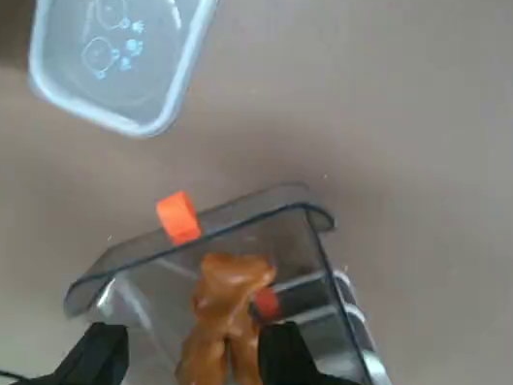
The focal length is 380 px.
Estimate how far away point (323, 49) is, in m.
0.25
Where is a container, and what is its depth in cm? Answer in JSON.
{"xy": [115, 42], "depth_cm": 26.5}
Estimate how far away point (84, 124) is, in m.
0.29
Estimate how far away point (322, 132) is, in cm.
27.5
